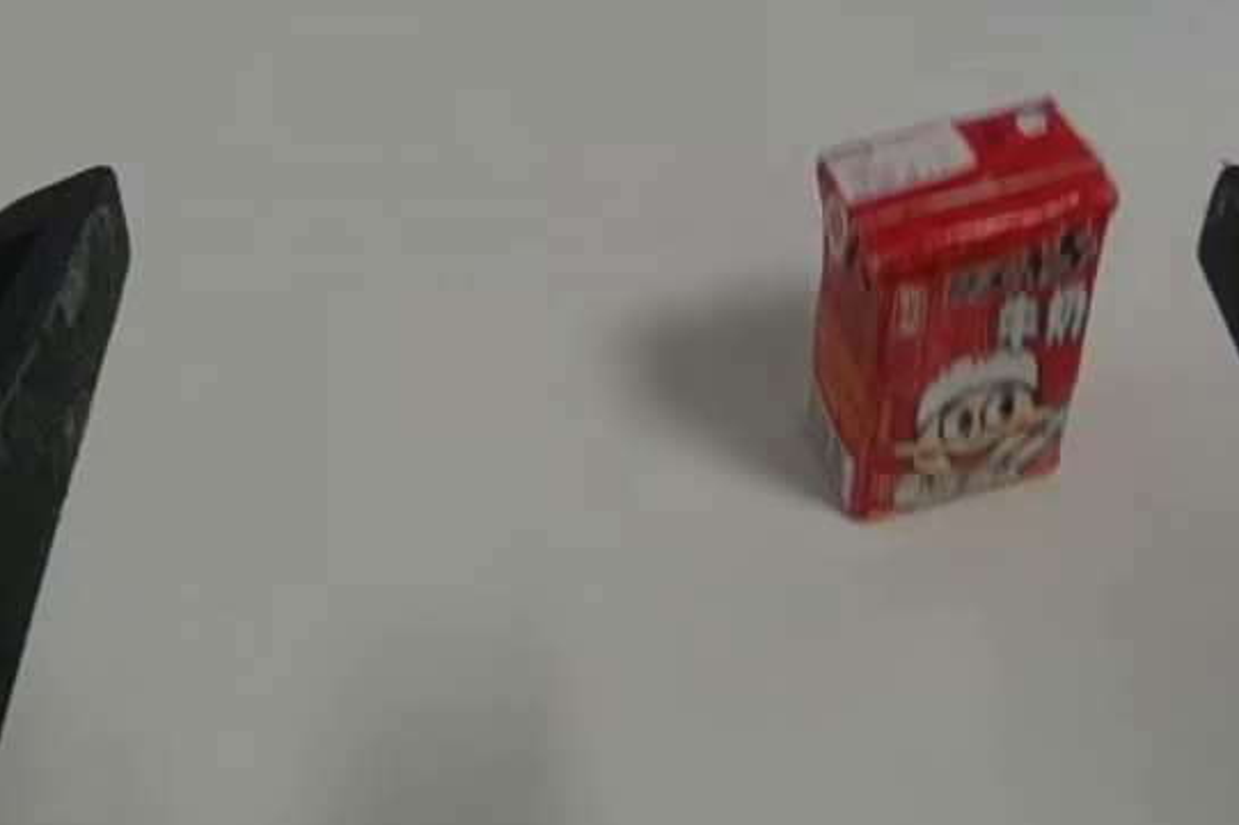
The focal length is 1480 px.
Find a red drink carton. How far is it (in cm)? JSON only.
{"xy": [969, 205], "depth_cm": 26.2}
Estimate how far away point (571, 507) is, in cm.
33.2
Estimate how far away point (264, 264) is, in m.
0.391
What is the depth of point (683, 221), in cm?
38.2
